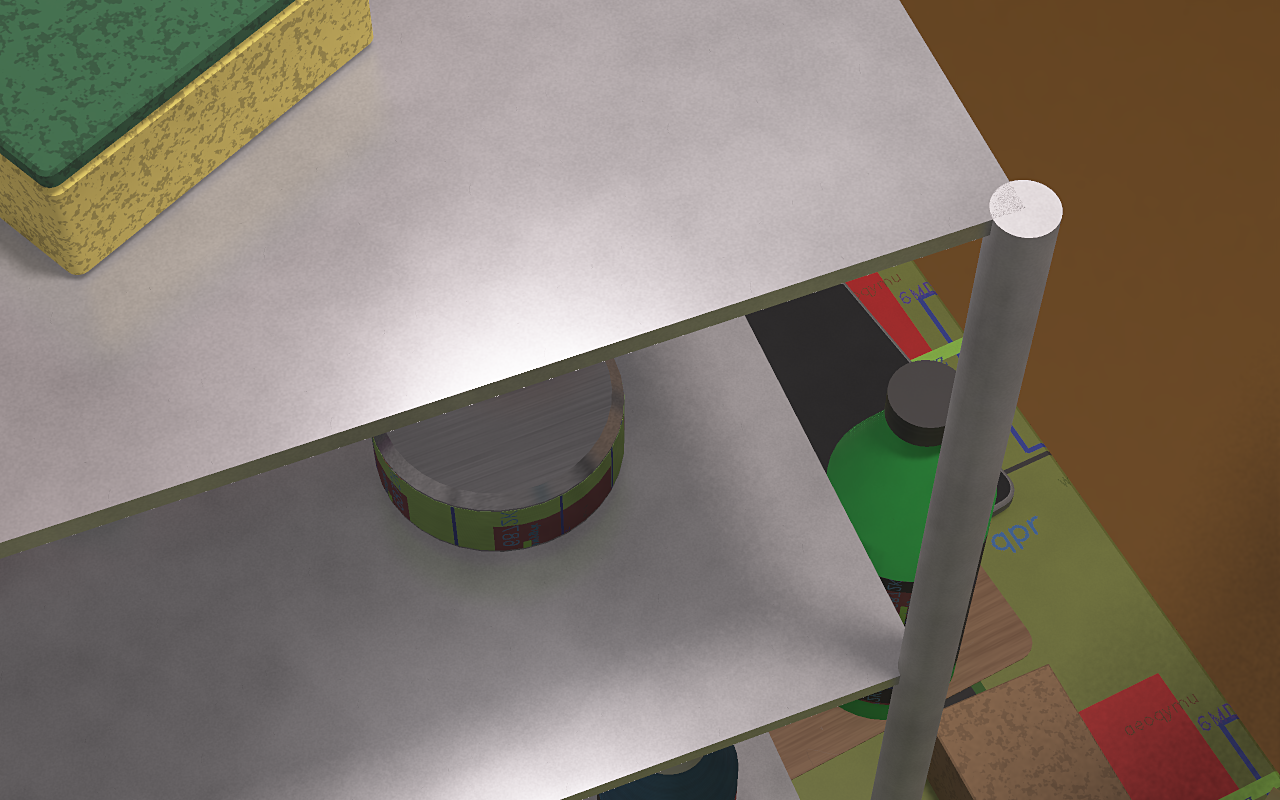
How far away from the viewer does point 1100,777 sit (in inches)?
39.48

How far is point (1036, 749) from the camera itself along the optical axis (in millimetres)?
1010

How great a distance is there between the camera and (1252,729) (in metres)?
1.956

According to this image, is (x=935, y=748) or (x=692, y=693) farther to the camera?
(x=935, y=748)

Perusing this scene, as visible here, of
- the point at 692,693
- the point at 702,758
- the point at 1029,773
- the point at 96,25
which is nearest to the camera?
the point at 96,25

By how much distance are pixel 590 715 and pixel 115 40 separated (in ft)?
0.999

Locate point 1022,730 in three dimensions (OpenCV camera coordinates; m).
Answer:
(0.157, 0.136, 1.014)

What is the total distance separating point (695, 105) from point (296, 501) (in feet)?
0.907

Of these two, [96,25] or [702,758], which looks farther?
[702,758]

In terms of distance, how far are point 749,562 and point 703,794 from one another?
0.148 meters

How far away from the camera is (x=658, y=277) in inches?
23.02

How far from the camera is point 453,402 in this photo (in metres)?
0.569

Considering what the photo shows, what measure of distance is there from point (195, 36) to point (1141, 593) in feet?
2.107

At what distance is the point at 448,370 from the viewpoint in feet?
1.870

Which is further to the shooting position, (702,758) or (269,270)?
(702,758)

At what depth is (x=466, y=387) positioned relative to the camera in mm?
567

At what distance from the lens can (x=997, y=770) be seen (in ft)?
3.295

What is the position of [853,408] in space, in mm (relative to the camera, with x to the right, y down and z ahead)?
(99, 4, 1141)

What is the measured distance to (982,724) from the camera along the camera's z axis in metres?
1.016

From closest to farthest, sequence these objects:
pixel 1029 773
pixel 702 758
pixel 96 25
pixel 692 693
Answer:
pixel 96 25
pixel 692 693
pixel 702 758
pixel 1029 773

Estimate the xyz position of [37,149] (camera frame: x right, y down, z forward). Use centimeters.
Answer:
(-13.5, -5.6, 55.4)

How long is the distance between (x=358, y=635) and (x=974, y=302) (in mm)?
272

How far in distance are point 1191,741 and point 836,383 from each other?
230mm
